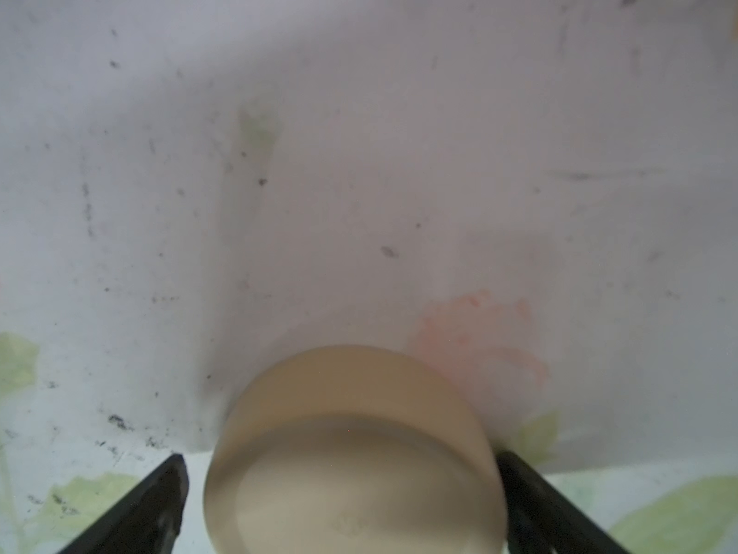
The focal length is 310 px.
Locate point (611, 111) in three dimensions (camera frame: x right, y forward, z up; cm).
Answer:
(4.8, 6.8, 3.1)

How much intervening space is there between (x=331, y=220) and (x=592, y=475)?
4.15 inches

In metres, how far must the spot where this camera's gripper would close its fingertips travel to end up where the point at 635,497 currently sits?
0.091

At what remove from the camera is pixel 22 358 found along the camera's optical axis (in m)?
0.083

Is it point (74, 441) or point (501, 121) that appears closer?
point (501, 121)

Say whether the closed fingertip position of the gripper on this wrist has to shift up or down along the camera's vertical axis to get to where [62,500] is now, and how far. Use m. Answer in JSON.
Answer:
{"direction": "down", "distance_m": 0.023}

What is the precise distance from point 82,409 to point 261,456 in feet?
0.228

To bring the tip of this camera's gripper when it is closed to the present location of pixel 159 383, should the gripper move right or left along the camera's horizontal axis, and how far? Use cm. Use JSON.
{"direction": "left", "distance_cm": 5.5}

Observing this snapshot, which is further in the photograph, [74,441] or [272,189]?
[74,441]

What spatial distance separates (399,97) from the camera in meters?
0.067

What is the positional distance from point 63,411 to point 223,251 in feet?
0.256

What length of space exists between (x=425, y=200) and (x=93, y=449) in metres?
0.128

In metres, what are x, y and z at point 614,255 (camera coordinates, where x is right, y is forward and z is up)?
(0.056, 0.077, 0.004)

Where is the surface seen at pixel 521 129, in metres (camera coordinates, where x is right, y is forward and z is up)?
(0.031, 0.069, 0.028)

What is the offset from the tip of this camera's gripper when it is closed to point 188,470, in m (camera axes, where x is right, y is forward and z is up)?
(-0.052, 0.004, -0.006)

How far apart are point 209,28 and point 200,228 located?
3.9 cm

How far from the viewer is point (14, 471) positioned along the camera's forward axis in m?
0.097

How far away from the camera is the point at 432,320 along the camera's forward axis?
8.2 cm

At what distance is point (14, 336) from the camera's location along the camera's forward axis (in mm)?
81

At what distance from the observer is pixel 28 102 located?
6.4cm

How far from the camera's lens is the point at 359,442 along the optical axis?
68 millimetres

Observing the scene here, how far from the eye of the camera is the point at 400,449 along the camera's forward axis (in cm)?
6.9

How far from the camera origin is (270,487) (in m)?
0.072

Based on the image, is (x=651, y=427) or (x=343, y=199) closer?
(x=343, y=199)

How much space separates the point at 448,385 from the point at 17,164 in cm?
12.0
